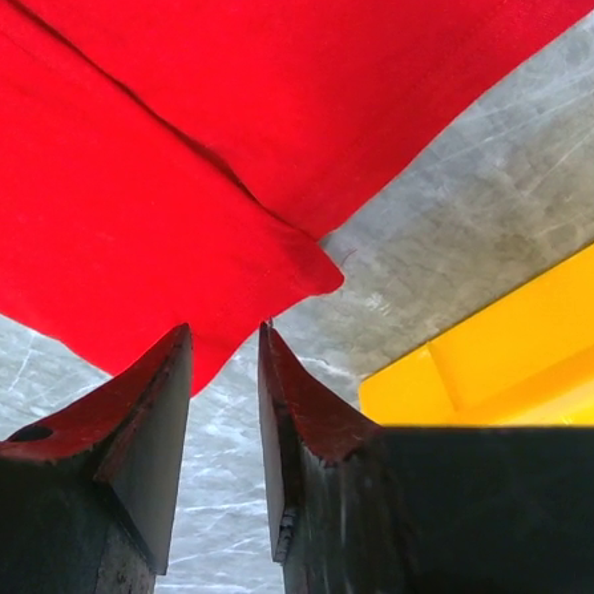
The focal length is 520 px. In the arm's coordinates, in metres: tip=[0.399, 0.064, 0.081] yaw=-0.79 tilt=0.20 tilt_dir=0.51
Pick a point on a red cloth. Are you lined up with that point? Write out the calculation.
Red cloth: pixel (114, 149)
Spot straight below the gripper: (220, 217)
Error right in the picture ≈ -0.035 m
Error up in the picture ≈ 0.030 m
Picture right, in the arm's axes = (cos(yaw), sin(yaw)) = (cos(-0.79), sin(-0.79)) = (0.704, -0.710)
Picture up, in the arm's axes = (-sin(yaw), cos(yaw)) = (0.710, 0.704)
Move = error right × picture right + error up × picture up = -0.035 × (0.704, -0.710) + 0.030 × (0.710, 0.704) = (-0.003, 0.046) m
New position = tip + move = (0.399, 0.064) + (-0.003, 0.046) = (0.396, 0.110) m
Distance to move = √((-0.003)² + 0.046²) = 0.046 m
Lined up (within 0.02 m)? 0.046 ≥ 0.02, so no
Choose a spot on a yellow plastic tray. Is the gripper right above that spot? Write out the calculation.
Yellow plastic tray: pixel (560, 351)
Spot straight below the gripper: (220, 217)
Error right in the picture ≈ 0.123 m
Error up in the picture ≈ -0.036 m
Picture right, in the arm's axes = (cos(yaw), sin(yaw)) = (cos(-0.79), sin(-0.79)) = (0.704, -0.710)
Picture up, in the arm's axes = (-sin(yaw), cos(yaw)) = (0.710, 0.704)
Move = error right × picture right + error up × picture up = 0.123 × (0.704, -0.710) + (-0.036) × (0.710, 0.704) = (0.061, -0.113) m
New position = tip + move = (0.399, 0.064) + (0.061, -0.113) = (0.460, -0.049) m
Distance to move = √(0.061² + (-0.113)²) = 0.128 m
Lined up (within 0.02 m)? 0.128 ≥ 0.02, so no
